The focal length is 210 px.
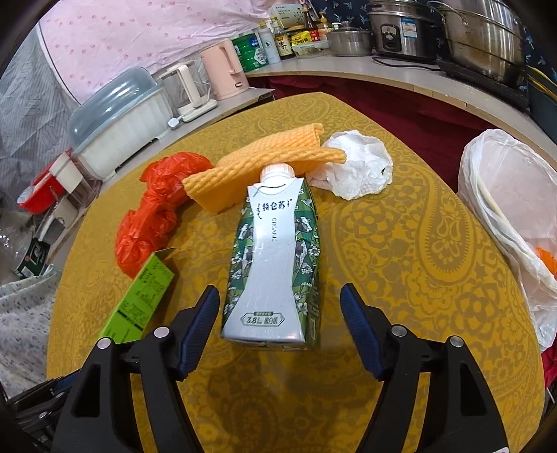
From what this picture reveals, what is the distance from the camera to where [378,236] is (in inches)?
6.20

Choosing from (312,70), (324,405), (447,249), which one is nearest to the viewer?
(324,405)

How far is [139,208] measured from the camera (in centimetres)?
18.8

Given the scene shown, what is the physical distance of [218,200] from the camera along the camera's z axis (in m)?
0.189

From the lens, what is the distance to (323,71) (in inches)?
17.80

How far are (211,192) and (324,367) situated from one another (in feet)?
0.508

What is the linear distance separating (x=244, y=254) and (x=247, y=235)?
0.014 metres

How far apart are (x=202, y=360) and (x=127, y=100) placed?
792mm

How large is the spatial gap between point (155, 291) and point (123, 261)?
5.4 centimetres

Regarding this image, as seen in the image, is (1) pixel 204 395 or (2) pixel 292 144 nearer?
(1) pixel 204 395

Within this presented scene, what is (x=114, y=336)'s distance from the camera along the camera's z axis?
0.340 feet

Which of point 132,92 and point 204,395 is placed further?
point 132,92

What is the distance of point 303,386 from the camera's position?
11.0 cm

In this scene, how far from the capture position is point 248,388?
4.58 inches

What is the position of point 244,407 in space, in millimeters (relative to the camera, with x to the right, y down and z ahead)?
(-24, 115, 108)

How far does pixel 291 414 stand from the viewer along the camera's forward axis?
0.325 ft

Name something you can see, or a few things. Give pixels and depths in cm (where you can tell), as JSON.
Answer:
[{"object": "crumpled white tissue", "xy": [359, 168], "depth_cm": 18.3}, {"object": "crumpled red plastic bag", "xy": [153, 216], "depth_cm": 18.6}, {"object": "covered dish rack", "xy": [117, 118], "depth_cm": 46.9}, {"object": "yellow patterned table", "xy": [400, 250], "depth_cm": 14.5}, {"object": "white bag", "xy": [505, 195]}, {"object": "orange ribbed cloth", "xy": [257, 168], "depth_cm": 16.2}]

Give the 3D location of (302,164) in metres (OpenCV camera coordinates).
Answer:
(0.018, -0.055, 0.164)
